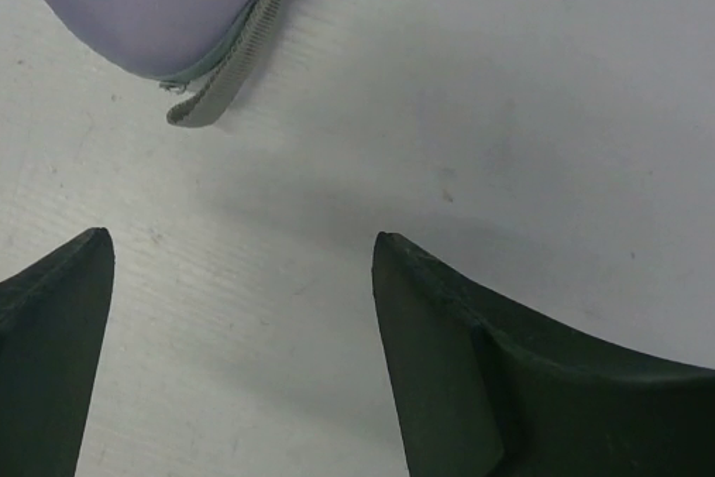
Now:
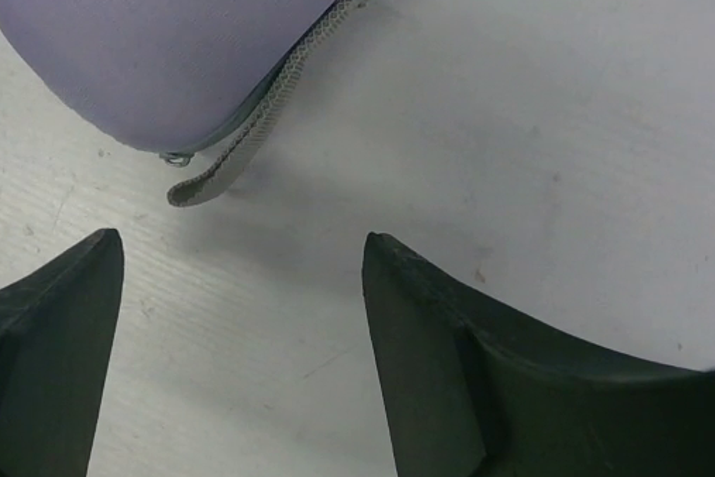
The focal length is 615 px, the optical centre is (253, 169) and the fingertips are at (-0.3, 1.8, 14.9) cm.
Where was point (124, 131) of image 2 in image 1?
[128, 60]
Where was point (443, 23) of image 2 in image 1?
out of view
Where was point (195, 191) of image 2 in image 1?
[189, 109]
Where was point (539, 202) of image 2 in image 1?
[496, 127]
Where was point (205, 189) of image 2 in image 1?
[198, 108]
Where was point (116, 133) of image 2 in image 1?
[121, 62]
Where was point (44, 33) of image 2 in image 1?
out of view
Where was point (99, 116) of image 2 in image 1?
[107, 48]
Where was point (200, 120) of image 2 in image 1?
[190, 48]
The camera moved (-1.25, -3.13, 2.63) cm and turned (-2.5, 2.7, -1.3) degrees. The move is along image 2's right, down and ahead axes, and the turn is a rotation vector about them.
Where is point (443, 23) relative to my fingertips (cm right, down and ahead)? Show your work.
Match in image 1: out of view, so can't triangulate
Depth by eye ≈ 17.2 cm
Right of the camera = (x - centre x) × depth / focal length = (443 - 253) × 17.2 / 615 = 5.3 cm
Down from the camera = (y - centre y) × depth / focal length = (23 - 169) × 17.2 / 615 = -4.1 cm
From the fingertips = (right, down, depth) - fingertips = (5.3, -4.1, 17.2) - (-0.3, 1.8, 14.9) = (5.6, -5.9, 2.3) cm
Between the fingers? no
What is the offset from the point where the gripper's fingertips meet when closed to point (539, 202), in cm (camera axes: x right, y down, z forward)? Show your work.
Match in image 1: (496, 127)
Lens distortion: small
Corrected for the turn = (496, 127) rotated by (2.5, -2.7, 1.3) degrees = (465, 106)
Parallax in y = 106 - 202 = -96 px
Pixels from centre = 106 - 169 = -63 px
Depth = (focal length × move down - pixels from centre × move ahead) / parallax = (615 × (-3.13) - (-63) × 2.63) / (-96) = (-1924.95 - (-165.69)) / (-96) = -1759.26 / (-96) = 18.3 cm
Right of the camera = (x - centre x) × depth / focal length = (539 - 253) × 18.3 / 615 = 8.5 cm
Down from the camera = (y - centre y) × depth / focal length = (202 - 169) × 18.3 / 615 = 1.0 cm
From the fingertips = (right, down, depth) - fingertips = (8.5, 1.0, 18.3) - (-0.3, 1.8, 14.9) = (8.8, -0.8, 3.4) cm
Between the fingers? no
